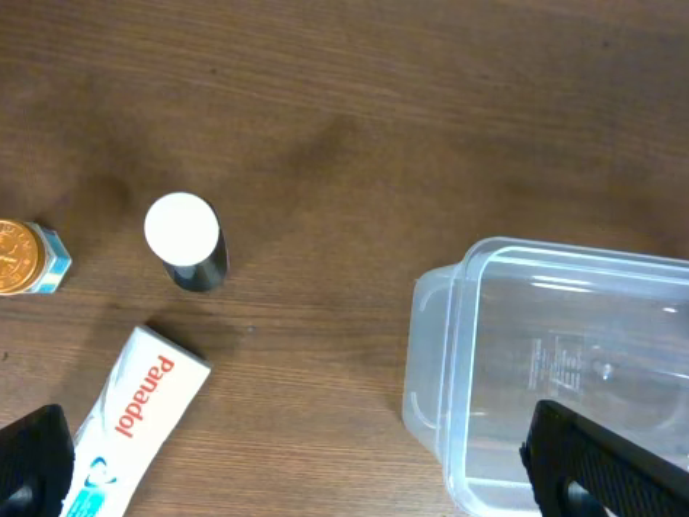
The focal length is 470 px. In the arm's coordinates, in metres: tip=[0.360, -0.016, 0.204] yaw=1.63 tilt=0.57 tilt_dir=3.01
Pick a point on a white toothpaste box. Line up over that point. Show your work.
White toothpaste box: at (159, 375)
Where the gripper would land: (261, 347)
Offset right in the image ≈ -0.059 m
Offset up in the image ≈ -0.014 m
Image right, in the arm's axes = (cos(yaw), sin(yaw)) = (cos(1.63), sin(1.63)) = (-0.059, 0.998)
Image up, in the arm's axes = (-sin(yaw), cos(yaw)) = (-0.998, -0.059)
Move = offset right × image right + offset up × image up = -0.059 × (-0.059, 0.998) + (-0.014) × (-0.998, -0.059) = (0.017, -0.058) m
Goal = tip + move = (0.360, -0.016) + (0.017, -0.058) = (0.377, -0.074) m
Length of the move = √(0.017² + (-0.058)²) = 0.060 m
Lined up before moving (within 0.02 m)? 0.060 ≥ 0.02, so no
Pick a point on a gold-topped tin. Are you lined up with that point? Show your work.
Gold-topped tin: at (3, 256)
Where the gripper would land: (261, 347)
Offset right in the image ≈ -0.135 m
Offset up in the image ≈ 0.049 m
Image right, in the arm's axes = (cos(yaw), sin(yaw)) = (cos(1.63), sin(1.63)) = (-0.059, 0.998)
Image up, in the arm's axes = (-sin(yaw), cos(yaw)) = (-0.998, -0.059)
Move = offset right × image right + offset up × image up = -0.135 × (-0.059, 0.998) + 0.049 × (-0.998, -0.059) = (-0.041, -0.138) m
Goal = tip + move = (0.360, -0.016) + (-0.041, -0.138) = (0.319, -0.154) m
Length of the move = √((-0.041)² + (-0.138)²) = 0.144 m
Lined up (within 0.02 m)? 0.144 ≥ 0.02, so no
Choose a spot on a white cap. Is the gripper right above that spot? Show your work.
White cap: at (180, 222)
Where the gripper would land: (261, 347)
Offset right in the image ≈ -0.039 m
Offset up in the image ≈ 0.059 m
Image right, in the arm's axes = (cos(yaw), sin(yaw)) = (cos(1.63), sin(1.63)) = (-0.059, 0.998)
Image up, in the arm's axes = (-sin(yaw), cos(yaw)) = (-0.998, -0.059)
Move = offset right × image right + offset up × image up = -0.039 × (-0.059, 0.998) + 0.059 × (-0.998, -0.059) = (-0.057, -0.042) m
Goal = tip + move = (0.360, -0.016) + (-0.057, -0.042) = (0.303, -0.058) m
Length of the move = √((-0.057)² + (-0.042)²) = 0.071 m
Lined up (within 0.02 m)? 0.071 ≥ 0.02, so no
